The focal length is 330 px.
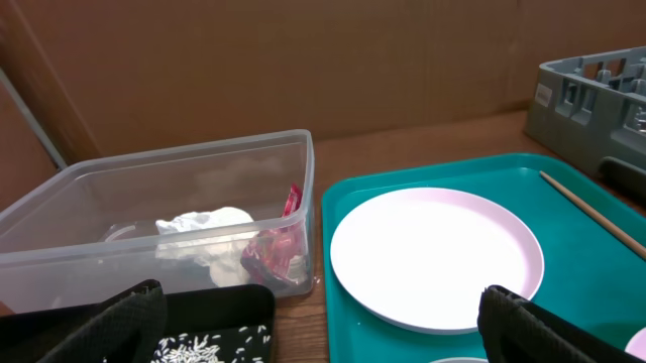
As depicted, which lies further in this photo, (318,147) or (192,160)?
(318,147)

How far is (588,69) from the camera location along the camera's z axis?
0.49 m

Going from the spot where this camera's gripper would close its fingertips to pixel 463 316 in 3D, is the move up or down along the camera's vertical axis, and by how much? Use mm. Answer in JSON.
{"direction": "down", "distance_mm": 70}

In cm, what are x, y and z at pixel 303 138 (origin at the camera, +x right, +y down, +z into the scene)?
(-2.5, -5.2, 38.8)

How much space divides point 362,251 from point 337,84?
1.112ft

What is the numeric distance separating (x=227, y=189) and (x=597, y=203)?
42.6 cm

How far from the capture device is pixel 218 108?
23.66 inches

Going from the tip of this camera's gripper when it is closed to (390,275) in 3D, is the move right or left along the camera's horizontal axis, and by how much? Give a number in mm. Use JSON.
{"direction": "right", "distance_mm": 62}

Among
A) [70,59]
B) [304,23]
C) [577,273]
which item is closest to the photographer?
[577,273]

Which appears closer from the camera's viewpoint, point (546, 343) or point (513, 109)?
point (546, 343)

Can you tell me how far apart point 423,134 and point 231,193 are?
0.34 m

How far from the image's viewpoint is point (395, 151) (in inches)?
20.95

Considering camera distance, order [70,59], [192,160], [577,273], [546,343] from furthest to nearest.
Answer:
[70,59], [192,160], [577,273], [546,343]

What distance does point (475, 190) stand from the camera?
40.1cm

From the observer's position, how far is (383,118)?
601 mm

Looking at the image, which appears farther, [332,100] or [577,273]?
[332,100]

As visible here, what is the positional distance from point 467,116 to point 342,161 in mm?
261

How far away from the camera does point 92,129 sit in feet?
2.13

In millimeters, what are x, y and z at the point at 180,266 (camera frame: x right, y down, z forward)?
(-119, 70, 271)

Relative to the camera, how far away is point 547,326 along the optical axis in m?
0.07

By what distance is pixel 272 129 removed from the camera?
618 millimetres

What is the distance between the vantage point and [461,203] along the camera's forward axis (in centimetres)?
36.0

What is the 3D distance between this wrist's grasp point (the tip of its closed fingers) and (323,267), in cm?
24.5

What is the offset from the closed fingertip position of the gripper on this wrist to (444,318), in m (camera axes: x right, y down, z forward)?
(0.095, 0.072, 0.159)

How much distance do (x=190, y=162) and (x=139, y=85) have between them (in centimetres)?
28.2

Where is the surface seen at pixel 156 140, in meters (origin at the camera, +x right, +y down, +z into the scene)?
(-0.331, -0.083, 0.646)

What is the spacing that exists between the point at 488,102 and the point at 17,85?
0.88m
